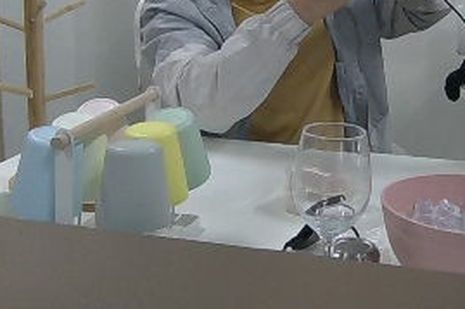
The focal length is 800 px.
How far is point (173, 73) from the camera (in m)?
1.345
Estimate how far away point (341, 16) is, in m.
1.486
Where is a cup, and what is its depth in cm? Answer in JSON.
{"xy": [133, 201], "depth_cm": 79.4}
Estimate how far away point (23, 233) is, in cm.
72.3
